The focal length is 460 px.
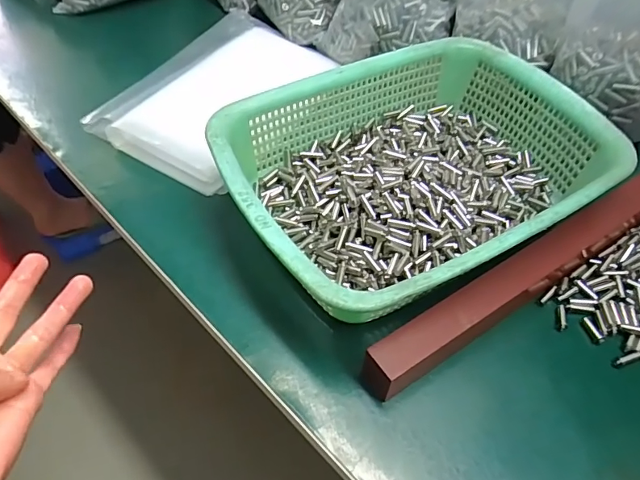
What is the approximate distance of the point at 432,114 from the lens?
0.480 metres

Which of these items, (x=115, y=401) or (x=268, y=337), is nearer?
(x=268, y=337)

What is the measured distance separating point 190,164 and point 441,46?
25.9cm

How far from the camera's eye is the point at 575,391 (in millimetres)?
315

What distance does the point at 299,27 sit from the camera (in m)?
0.565

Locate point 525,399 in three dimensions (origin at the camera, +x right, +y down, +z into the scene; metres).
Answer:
(0.140, 0.109, 0.309)

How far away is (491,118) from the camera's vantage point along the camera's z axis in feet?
1.514

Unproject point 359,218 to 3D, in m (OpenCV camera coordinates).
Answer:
(0.030, -0.016, 0.357)

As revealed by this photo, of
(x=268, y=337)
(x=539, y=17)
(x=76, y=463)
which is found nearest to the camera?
(x=268, y=337)

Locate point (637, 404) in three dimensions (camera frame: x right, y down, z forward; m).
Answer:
(0.214, 0.111, 0.303)

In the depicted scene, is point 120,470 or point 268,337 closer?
point 268,337

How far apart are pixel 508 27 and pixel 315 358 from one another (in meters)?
0.359

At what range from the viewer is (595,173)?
0.376 m

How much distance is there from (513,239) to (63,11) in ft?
2.082

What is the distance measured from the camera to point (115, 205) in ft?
1.368

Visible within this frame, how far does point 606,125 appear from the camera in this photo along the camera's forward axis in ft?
1.217

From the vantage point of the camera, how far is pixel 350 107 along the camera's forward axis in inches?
17.20

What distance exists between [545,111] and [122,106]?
396mm

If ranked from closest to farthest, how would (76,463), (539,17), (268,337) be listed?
(268,337)
(539,17)
(76,463)

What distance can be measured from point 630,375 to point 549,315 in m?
0.065

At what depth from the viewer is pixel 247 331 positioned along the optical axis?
0.339 metres

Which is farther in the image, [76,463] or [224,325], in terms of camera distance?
[76,463]

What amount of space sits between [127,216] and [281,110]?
0.163 m
